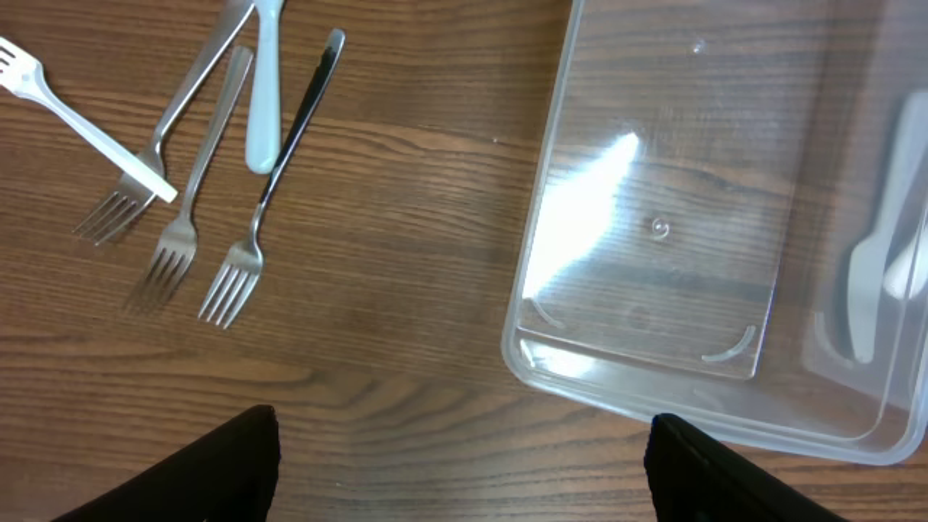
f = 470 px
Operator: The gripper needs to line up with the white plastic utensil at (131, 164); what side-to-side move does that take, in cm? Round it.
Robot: 21 centimeters to the left
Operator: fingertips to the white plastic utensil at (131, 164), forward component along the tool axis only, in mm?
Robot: roughly 224 millimeters
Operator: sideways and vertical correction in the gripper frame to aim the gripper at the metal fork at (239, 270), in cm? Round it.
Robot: 14 centimeters to the left; 6 centimeters down
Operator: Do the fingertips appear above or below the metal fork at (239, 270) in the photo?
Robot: below
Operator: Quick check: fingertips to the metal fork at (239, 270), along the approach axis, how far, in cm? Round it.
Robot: roughly 20 centimeters
